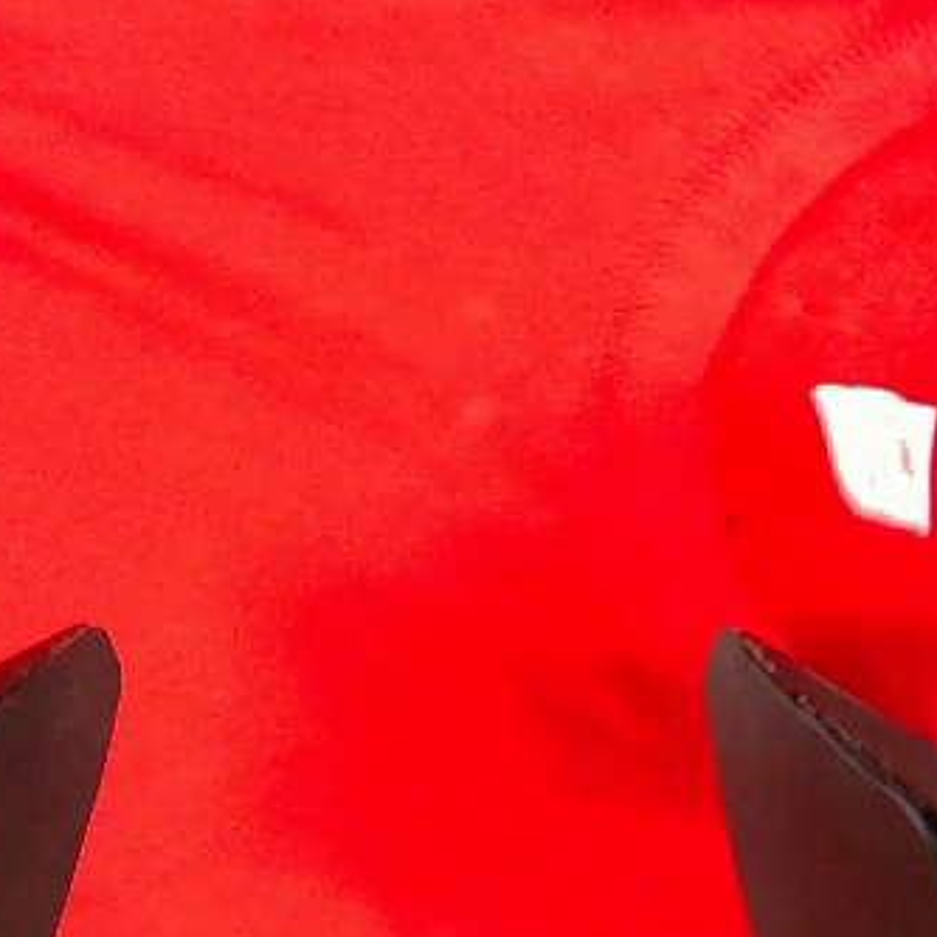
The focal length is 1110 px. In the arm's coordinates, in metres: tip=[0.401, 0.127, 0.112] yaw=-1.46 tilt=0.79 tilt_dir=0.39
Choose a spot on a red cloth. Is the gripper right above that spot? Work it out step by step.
Red cloth: pixel (220, 254)
Where the gripper would land: (549, 546)
Offset right in the picture: about -0.077 m
Offset up in the picture: about 0.065 m
Picture right, in the arm's axes = (cos(yaw), sin(yaw)) = (cos(-1.46), sin(-1.46)) = (0.111, -0.994)
Picture up, in the arm's axes = (-sin(yaw), cos(yaw)) = (0.994, 0.111)
Move = offset right * picture right + offset up * picture up = -0.077 * (0.111, -0.994) + 0.065 * (0.994, 0.111) = (0.056, 0.084) m
Target = tip + move = (0.401, 0.127) + (0.056, 0.084) = (0.457, 0.211) m
Length of the move = sqrt(0.056^2 + 0.084^2) = 0.101 m
Lined up (within 0.02 m)? 0.101 >= 0.02, so no
